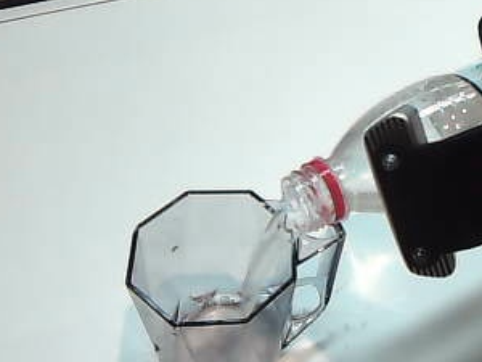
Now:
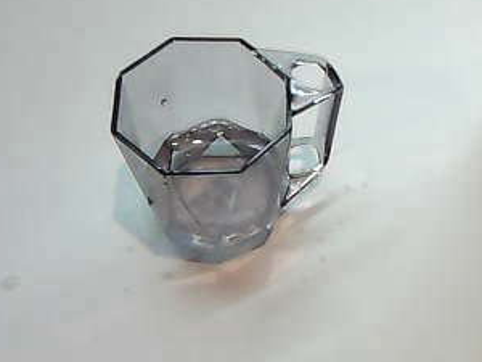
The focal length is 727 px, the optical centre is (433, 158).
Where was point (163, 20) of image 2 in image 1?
[175, 163]
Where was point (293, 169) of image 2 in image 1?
[295, 311]
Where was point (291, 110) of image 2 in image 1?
[296, 260]
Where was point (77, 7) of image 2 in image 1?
[96, 152]
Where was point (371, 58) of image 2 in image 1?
hidden
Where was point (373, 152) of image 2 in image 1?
[372, 290]
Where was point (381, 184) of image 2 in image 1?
[379, 323]
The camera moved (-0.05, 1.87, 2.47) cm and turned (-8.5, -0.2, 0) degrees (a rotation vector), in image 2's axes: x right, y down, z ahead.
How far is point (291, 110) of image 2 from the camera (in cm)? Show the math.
Same point in image 1: (296, 260)
Lens distortion: small
Without the rotation = (296, 260) rotated by (8.5, 0.2, 0) degrees = (300, 151)
Disparity in y = 151 - 110 = 41 px
Pixels from centre = 151 - 158 = -7 px
Depth = (focal length * move down - pixels from centre * move ahead) / disparity = (727 * 1.87 - (-7) * 2.47) / 41 = (1359.49 - (-17.29)) / 41 = 1376.78 / 41 = 33.6 cm
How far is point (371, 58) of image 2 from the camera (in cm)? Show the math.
Same point in image 1: hidden, so can't triangulate
Depth by eye: about 49.7 cm
